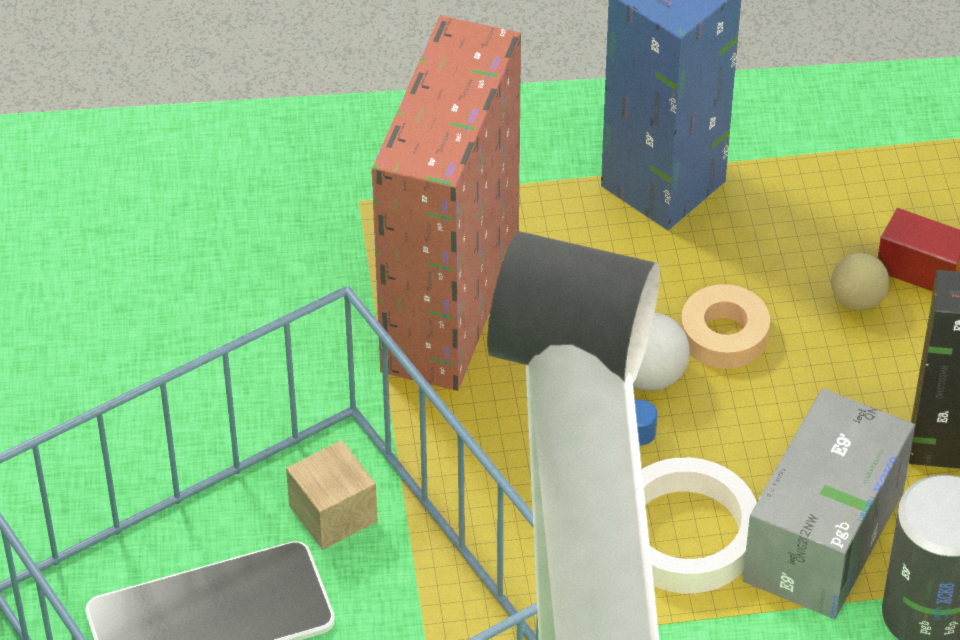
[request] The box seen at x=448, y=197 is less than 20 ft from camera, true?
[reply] yes
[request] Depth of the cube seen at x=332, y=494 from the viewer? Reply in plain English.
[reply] Estimated at 7.1 ft.
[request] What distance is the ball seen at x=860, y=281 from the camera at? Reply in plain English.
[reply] 7.6 ft or so.
